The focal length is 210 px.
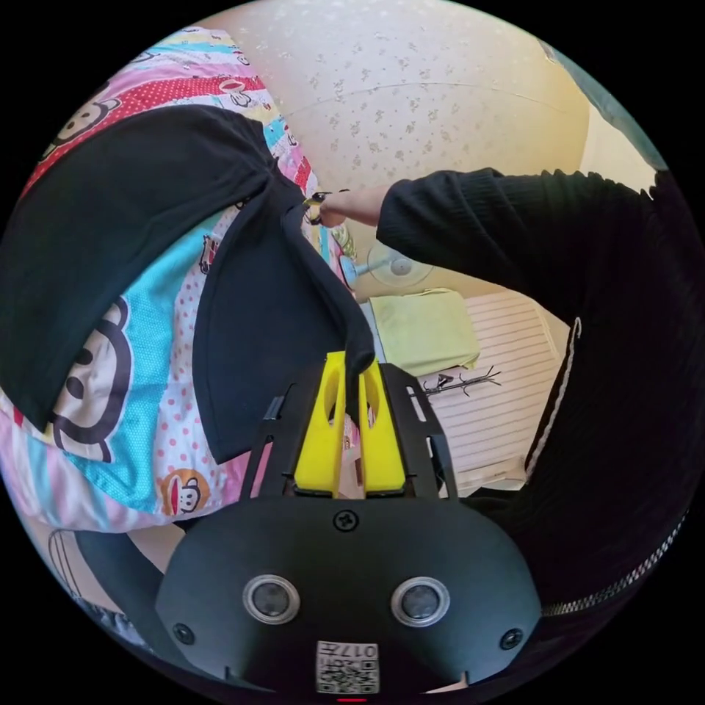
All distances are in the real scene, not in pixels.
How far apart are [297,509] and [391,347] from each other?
220.7 cm

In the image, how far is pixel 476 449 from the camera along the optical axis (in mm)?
2057

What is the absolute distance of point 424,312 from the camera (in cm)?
226.6

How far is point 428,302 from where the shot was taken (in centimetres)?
230.3

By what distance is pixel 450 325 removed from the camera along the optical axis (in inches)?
86.24

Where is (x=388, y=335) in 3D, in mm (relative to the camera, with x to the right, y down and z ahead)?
(363, -274, 2243)

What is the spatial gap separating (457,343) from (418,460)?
2.331 metres

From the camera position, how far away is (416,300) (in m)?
2.319

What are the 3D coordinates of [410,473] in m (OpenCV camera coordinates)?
(0.019, 0.039, 0.064)

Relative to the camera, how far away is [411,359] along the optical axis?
2.151 metres

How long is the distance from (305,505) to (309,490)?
0.012 m

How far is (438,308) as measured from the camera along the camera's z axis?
2.268 m

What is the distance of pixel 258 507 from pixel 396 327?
2.296 metres

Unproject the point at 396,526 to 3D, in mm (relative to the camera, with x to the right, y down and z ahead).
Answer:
(11, 44, 44)

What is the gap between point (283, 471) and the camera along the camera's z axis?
6.4 centimetres

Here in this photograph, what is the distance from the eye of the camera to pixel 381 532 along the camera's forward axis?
4.3 centimetres
